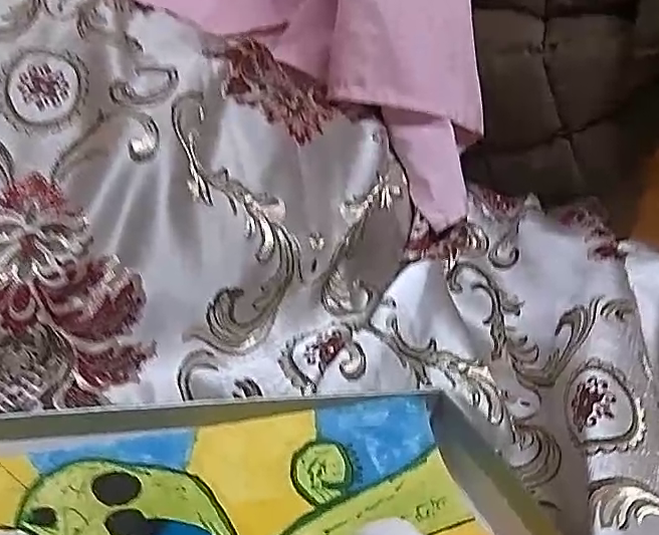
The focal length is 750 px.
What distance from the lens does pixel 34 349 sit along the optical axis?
40.7cm

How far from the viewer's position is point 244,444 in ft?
1.26

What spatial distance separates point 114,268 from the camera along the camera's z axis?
1.413 feet

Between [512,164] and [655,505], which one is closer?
[655,505]

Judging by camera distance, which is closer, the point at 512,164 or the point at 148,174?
the point at 148,174

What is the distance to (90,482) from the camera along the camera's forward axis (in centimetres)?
34.8

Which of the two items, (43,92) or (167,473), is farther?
(43,92)

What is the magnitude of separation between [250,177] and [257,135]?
37 millimetres

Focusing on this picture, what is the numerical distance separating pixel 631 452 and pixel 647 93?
1.214ft

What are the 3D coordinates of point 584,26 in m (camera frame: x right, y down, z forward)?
(0.220, -0.219, 0.616)

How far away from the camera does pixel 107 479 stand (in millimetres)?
352

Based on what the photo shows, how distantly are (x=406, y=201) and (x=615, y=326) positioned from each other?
21.0cm

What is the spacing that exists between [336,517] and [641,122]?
1.485 ft

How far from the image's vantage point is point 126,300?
0.43 meters

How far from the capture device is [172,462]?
36.9 cm

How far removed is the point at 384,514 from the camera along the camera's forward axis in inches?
14.35

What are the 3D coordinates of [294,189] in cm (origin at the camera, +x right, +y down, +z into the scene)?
(-2.3, -5.3, 50.6)

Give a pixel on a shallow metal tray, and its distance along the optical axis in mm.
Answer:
(151,419), 380 mm
